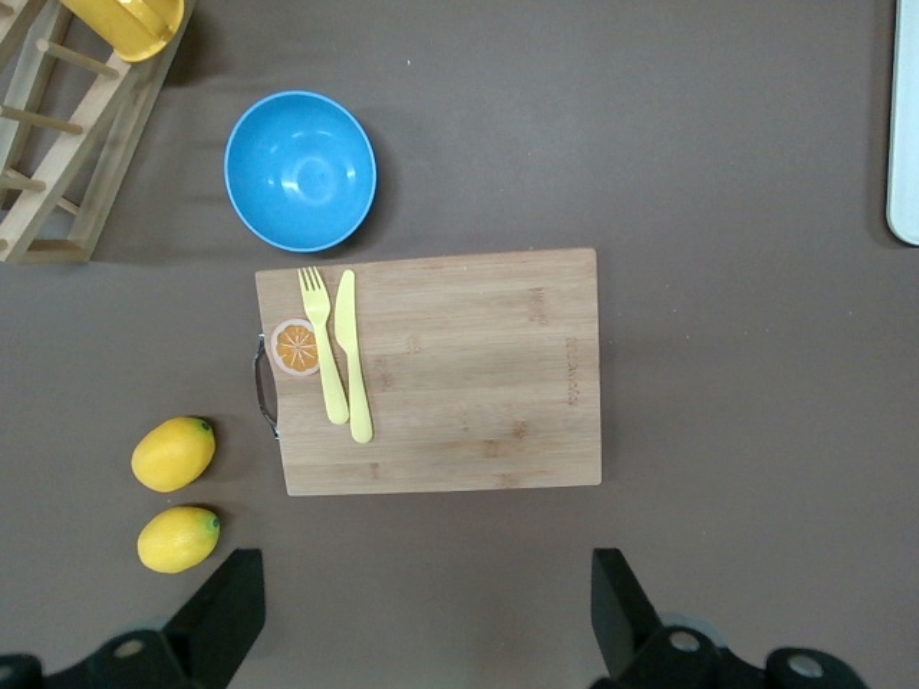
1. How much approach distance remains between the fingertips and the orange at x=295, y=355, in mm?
395
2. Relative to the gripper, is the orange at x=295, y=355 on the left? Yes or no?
yes
